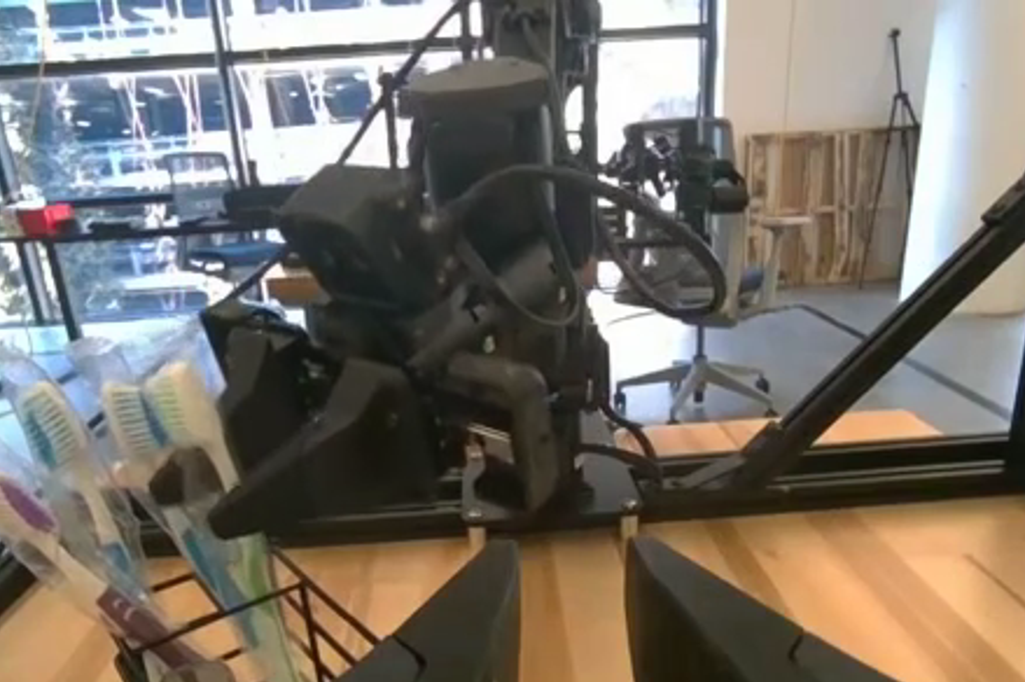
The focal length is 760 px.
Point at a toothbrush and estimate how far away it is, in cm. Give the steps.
Pixel: (54, 430)
Edges: (27, 387), (144, 582)
Apparent size = sqrt((144 - 27)**2 + (582 - 387)**2) = 227 px
Actual size ~ 8.2 cm
Depth = focal length * actual size / apparent size = 760 * 8.2 / 227 = 27.5 cm
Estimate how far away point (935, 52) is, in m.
3.561
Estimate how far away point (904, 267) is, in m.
3.854
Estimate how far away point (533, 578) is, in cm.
48.7
